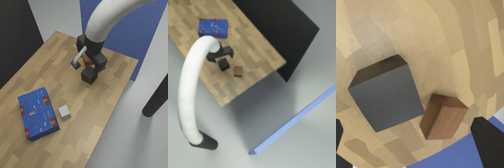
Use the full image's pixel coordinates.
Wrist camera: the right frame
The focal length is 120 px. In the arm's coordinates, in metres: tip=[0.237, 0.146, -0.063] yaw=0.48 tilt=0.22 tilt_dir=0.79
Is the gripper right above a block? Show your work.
Block: pixel (386, 93)
Where the gripper would land: (398, 102)
Gap right in the picture ~ -0.009 m
Gap up in the picture ~ 0.010 m
Picture right, in the arm's axes = (cos(yaw), sin(yaw)) = (cos(0.48), sin(0.48)) = (0.887, 0.462)
Picture up, in the arm's axes = (-sin(yaw), cos(yaw)) = (-0.462, 0.887)
Move = gap right * picture right + gap up * picture up = -0.009 * (0.887, 0.462) + 0.010 * (-0.462, 0.887) = (-0.013, 0.005) m
New position = tip + move = (0.237, 0.146) + (-0.013, 0.005) = (0.224, 0.151) m
Length of the move = sqrt((-0.013)**2 + 0.005**2) = 0.014 m
Lined up (within 0.02 m)? 0.014 < 0.02, so yes
